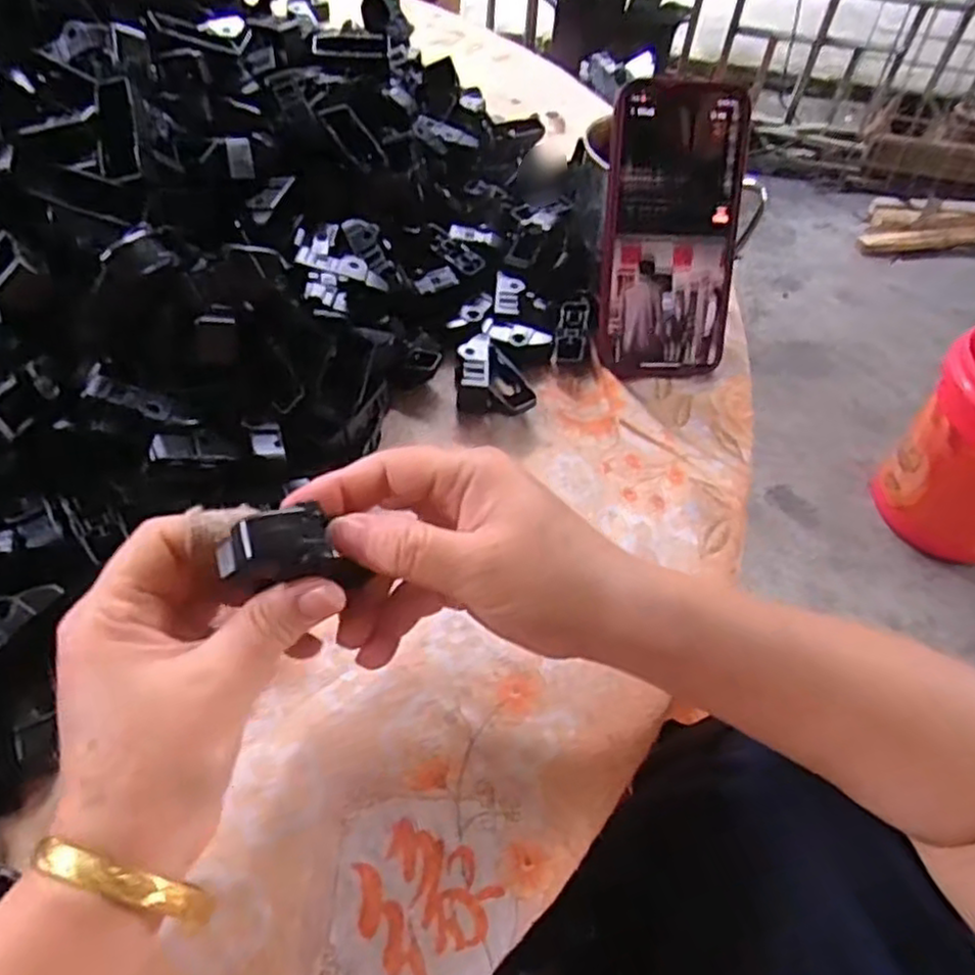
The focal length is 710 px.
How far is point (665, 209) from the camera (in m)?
0.40
